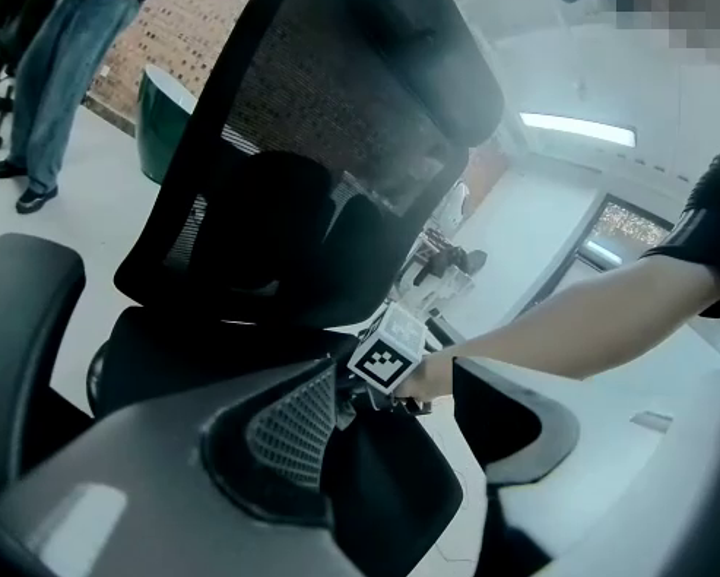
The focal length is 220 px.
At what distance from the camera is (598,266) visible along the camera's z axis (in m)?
1.580

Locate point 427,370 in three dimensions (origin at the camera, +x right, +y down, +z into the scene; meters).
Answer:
(0.081, 0.104, 0.263)

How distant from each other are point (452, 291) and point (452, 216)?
1174 mm

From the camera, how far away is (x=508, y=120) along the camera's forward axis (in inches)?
74.31

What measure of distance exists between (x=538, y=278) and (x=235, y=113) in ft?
8.955

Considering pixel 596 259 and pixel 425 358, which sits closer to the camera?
pixel 425 358

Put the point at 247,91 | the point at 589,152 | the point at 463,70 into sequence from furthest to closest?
1. the point at 589,152
2. the point at 463,70
3. the point at 247,91

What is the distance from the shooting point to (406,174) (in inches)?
15.00

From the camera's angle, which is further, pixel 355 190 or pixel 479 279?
pixel 479 279

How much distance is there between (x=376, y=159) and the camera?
334mm

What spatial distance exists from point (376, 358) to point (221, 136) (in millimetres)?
321

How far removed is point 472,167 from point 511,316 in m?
1.989

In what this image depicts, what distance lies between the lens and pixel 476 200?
8.937ft

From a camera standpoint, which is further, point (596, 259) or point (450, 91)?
point (596, 259)

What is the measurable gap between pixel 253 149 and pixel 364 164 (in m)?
0.173

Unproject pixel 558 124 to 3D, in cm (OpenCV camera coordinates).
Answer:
(179.5, -147.8, 118.1)

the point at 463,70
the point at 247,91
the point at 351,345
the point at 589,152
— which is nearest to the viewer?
the point at 247,91

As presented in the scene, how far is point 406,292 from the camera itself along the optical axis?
8.752 feet

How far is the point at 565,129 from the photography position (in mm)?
1151

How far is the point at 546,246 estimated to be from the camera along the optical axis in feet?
6.252

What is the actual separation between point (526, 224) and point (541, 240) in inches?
11.92

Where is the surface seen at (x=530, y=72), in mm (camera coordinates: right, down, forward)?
(1627, -2124, 1140)

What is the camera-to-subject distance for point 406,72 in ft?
0.838
